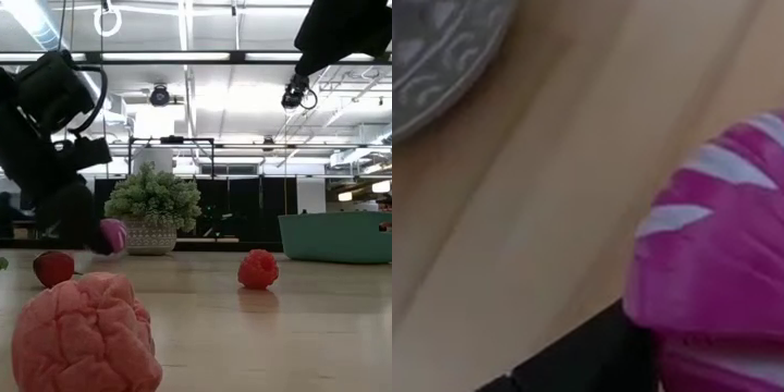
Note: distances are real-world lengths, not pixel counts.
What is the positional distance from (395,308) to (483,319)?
0.84 inches

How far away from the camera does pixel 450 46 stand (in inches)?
5.69

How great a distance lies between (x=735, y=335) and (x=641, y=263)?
0.058 feet

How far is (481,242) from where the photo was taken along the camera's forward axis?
0.496ft

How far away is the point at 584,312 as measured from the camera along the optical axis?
13.5 cm

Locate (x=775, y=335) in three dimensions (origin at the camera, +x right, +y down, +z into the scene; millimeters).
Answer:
(22, 17, 76)

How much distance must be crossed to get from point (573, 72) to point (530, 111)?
13 mm

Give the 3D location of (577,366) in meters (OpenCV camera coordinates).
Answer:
(-0.001, 0.020, 0.080)

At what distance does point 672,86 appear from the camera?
0.148 metres

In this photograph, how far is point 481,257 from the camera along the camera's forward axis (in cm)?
15.0

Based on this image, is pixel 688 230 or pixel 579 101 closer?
pixel 688 230

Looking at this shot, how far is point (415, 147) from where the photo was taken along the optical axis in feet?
0.558

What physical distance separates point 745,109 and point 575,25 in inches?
2.00

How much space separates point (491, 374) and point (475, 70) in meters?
0.065

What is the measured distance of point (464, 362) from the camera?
0.141 meters

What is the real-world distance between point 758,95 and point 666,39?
1.09 inches

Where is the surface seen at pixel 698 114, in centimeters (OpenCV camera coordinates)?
(2.4, -1.8, 14.3)

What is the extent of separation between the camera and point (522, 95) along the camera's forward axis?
0.538ft

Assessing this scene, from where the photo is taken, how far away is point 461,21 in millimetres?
142

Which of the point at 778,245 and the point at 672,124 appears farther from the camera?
the point at 672,124

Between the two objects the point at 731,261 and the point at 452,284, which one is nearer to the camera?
the point at 731,261
